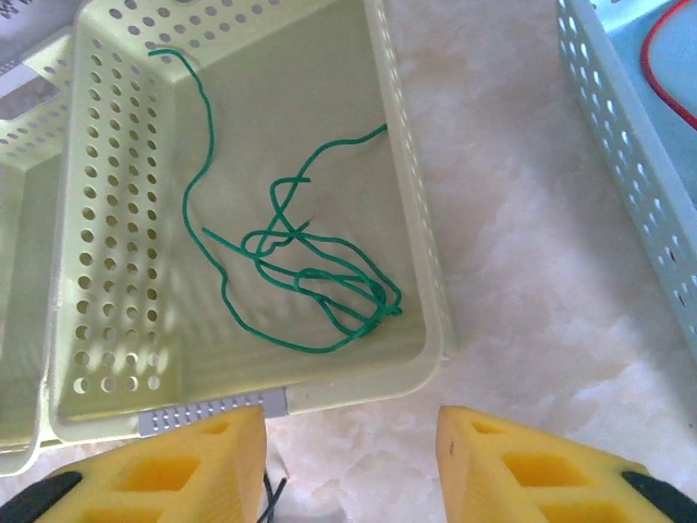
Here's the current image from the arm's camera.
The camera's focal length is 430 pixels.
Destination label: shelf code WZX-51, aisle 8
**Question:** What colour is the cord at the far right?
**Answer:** The cord at the far right is red.

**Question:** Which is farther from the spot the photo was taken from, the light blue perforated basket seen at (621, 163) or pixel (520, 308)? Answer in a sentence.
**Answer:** Comparing the light blue perforated basket seen at (621, 163) with pixel (520, 308), the object at greater depth is pixel (520, 308).

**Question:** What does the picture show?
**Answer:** A yellow gripper is above a marbled surface with perforated plastic baskets, one holding a tangled green cord and another holding a red one.

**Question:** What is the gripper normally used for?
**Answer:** It is normally used for grasping and holding objects.

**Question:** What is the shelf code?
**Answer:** The shelf code is WZX-51.

